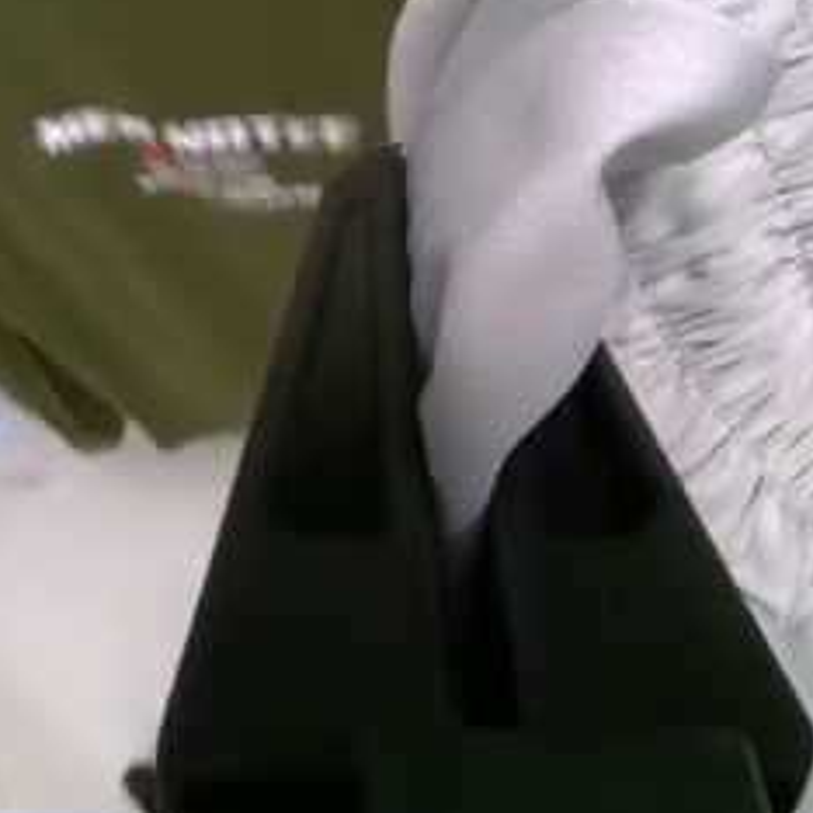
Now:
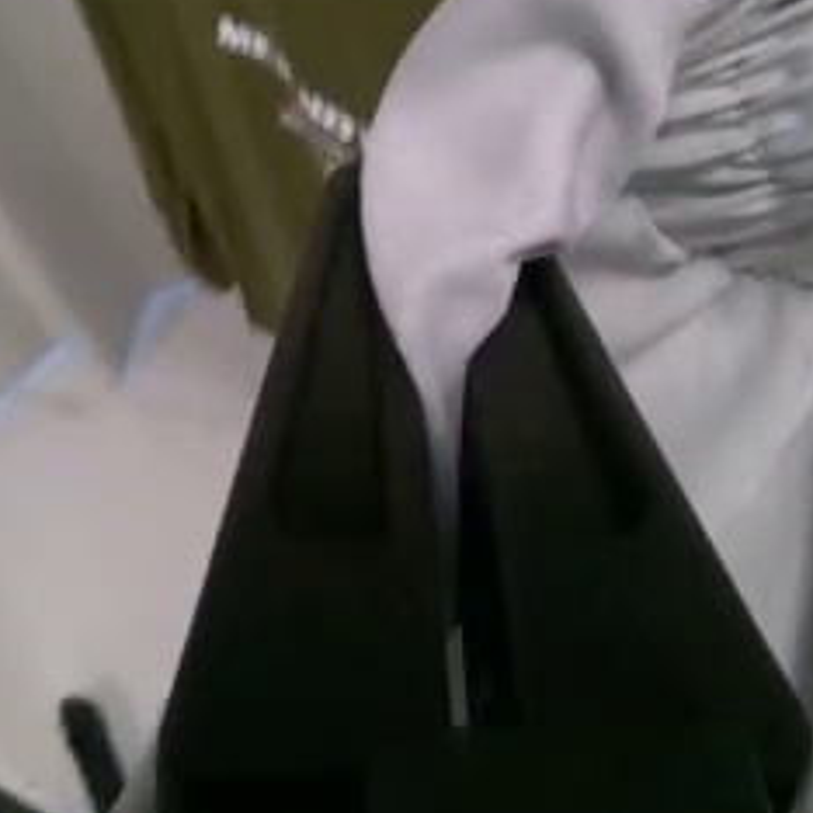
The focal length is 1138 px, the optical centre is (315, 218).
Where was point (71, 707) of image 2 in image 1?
[132, 776]
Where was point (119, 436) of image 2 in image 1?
[86, 489]
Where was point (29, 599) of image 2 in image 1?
[55, 683]
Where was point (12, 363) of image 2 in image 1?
out of view
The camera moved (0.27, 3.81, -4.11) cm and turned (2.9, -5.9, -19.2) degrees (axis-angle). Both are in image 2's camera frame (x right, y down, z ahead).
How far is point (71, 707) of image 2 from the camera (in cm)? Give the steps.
Same point in image 1: (132, 776)
Lens distortion: small
Corrected for the turn = (132, 776) rotated by (-2.9, 5.9, 19.2) degrees = (63, 763)
Disparity in y = 763 − 707 = 56 px
Pixels from centre = 763 − 218 = 545 px
Depth = (focal length × move down − pixels from centre × move ahead) / disparity = (1138 × 3.81 − 545 × (-4.11)) / 56 = (4335.78 − (-2239.95)) / 56 = 6575.73 / 56 = 117.4 cm
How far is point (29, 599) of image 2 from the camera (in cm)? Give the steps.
Same point in image 1: (55, 683)
Lens distortion: small
Corrected for the turn = (55, 683) rotated by (-2.9, 5.9, 19.2) degrees = (24, 646)
Disparity in y = 646 − 599 = 47 px
Pixels from centre = 646 − 218 = 428 px
Depth = (focal length × move down − pixels from centre × move ahead) / disparity = (1138 × 3.81 − 428 × (-4.11)) / 47 = (4335.78 − (-1759.08)) / 47 = 6094.86 / 47 = 129.7 cm
